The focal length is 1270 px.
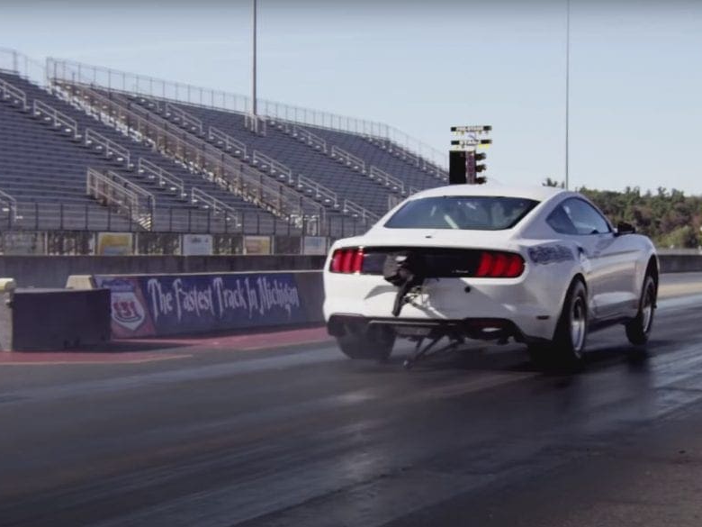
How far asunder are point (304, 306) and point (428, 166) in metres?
46.4

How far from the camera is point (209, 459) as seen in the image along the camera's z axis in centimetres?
764

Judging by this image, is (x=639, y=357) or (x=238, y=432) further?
(x=639, y=357)

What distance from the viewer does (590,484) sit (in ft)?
22.7

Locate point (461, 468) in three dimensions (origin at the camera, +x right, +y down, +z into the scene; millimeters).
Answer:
(635, 1182, 7317)

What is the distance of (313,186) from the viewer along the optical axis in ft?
168

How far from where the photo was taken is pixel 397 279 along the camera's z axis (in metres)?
11.3

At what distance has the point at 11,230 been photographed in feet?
97.9

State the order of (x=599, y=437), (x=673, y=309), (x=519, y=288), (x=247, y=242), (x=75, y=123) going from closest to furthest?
(x=599, y=437), (x=519, y=288), (x=673, y=309), (x=247, y=242), (x=75, y=123)

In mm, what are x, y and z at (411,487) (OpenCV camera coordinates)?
(327, 1205, 6836)

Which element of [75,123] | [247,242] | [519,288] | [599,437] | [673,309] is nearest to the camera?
[599,437]

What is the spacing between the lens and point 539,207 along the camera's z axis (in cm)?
1224

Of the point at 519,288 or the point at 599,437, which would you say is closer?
the point at 599,437

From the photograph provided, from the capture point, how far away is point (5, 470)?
24.2 ft

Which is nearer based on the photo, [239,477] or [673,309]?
[239,477]

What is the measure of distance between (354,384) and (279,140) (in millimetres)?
46428

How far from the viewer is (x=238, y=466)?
7437mm

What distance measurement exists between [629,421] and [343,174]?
47.2 meters

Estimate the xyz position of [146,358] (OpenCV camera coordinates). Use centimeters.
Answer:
(-220, 103, 1381)

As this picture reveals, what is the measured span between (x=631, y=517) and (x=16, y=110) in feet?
137

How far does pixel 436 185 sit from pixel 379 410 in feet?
165

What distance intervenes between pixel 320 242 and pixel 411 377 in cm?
2833

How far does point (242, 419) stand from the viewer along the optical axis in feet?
30.3
